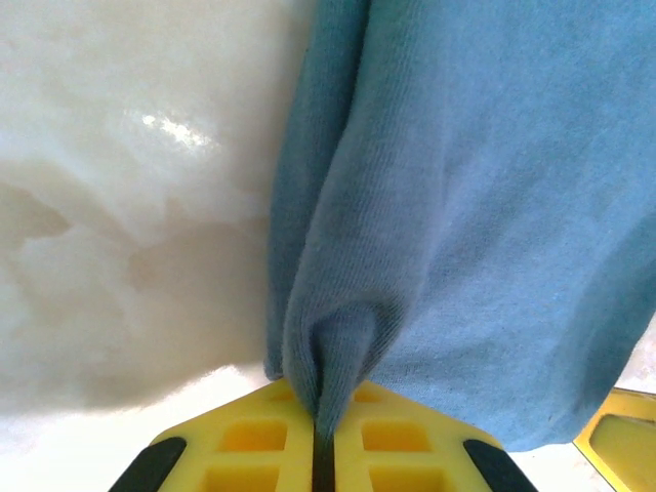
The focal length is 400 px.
The spot at (325,463) appears at a camera distance of seven centimetres.
The Euclidean distance from the spot at (325,463) to the spot at (571,363) measures fifteen centimetres.
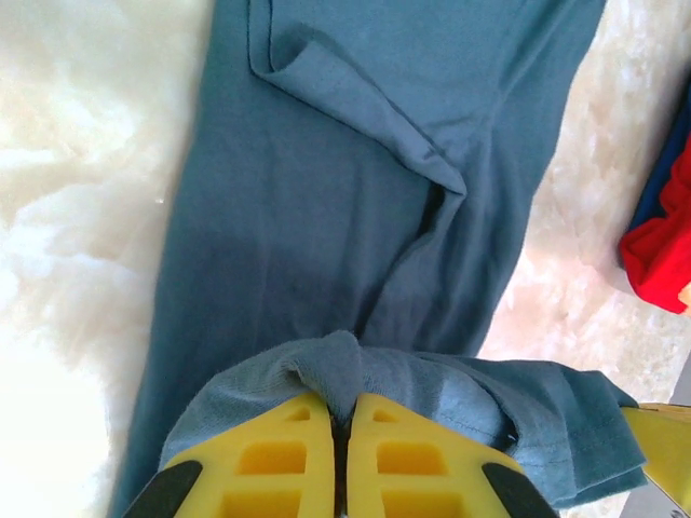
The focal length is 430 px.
The spot at (568,76) appears at a camera distance of twenty-five centimetres.
The Euclidean distance from the spot at (190,183) to the spot at (129,155) measures two centimetres.
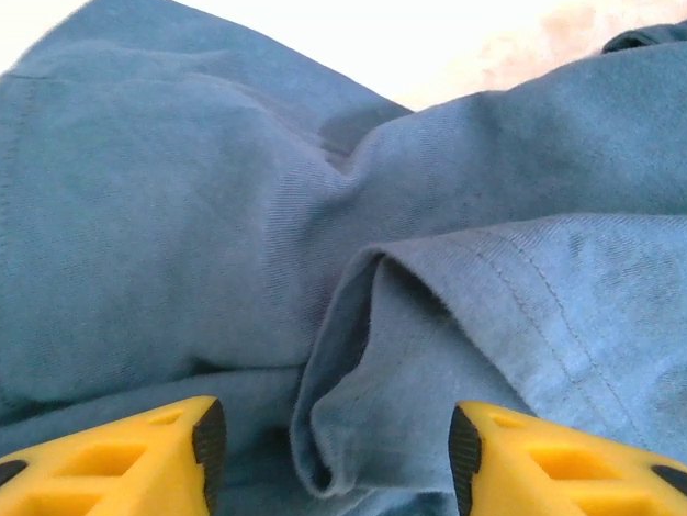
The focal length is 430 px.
The spot at (36,132) appears at a camera distance of eleven centimetres.
The Euclidean distance from the spot at (113,184) to the spot at (302,377) measures seven centimetres.
